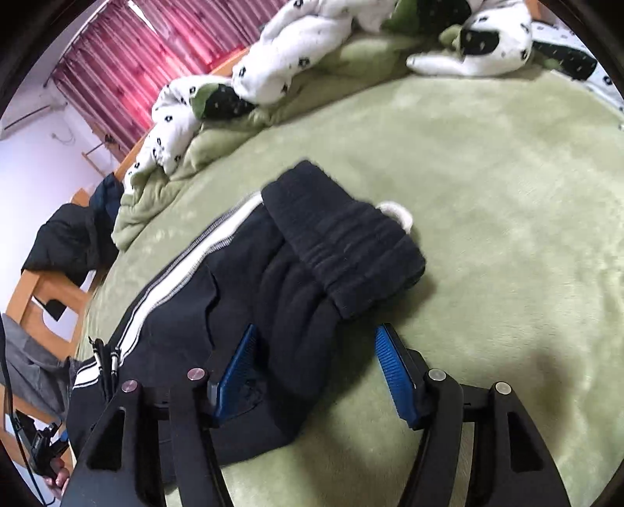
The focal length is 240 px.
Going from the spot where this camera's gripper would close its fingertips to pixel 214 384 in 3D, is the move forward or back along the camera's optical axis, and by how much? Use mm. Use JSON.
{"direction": "back", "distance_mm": 61}

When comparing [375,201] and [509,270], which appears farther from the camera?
[375,201]

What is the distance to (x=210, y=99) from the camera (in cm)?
45.3

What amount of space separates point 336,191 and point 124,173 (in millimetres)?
1136

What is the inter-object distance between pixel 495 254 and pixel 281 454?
7.09 inches

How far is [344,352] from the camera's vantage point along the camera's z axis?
136mm

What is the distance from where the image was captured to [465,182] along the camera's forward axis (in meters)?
0.158

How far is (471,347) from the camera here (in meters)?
0.100

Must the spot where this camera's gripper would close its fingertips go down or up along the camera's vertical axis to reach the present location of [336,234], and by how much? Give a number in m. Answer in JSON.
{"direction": "up", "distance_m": 0.053}

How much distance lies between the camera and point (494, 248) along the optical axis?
0.120 metres

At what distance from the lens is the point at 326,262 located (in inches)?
4.66

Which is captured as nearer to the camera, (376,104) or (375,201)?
(375,201)

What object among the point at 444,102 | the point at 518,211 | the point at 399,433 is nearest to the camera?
the point at 399,433

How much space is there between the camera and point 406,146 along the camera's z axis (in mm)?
220

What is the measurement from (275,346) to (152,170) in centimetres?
74.5

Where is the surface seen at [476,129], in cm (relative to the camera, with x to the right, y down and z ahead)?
(17.0, -14.5, 18.3)

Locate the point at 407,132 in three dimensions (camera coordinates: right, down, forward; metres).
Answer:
(0.106, -0.155, 0.235)

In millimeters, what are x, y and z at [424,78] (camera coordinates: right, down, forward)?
(206, -355, 319)

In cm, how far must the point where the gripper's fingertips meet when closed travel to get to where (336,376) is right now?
3.0

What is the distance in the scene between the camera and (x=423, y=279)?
0.137 meters

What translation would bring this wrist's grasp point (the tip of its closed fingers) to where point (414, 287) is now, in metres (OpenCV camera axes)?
(0.058, -0.023, 0.008)

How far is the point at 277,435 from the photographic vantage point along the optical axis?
0.116 metres

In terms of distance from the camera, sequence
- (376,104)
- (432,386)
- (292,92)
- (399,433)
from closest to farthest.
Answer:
(432,386) < (399,433) < (376,104) < (292,92)

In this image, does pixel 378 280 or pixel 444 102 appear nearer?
pixel 378 280

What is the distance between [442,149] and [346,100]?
30.8cm

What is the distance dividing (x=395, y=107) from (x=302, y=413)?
38.1 cm

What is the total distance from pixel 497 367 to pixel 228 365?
0.123 metres
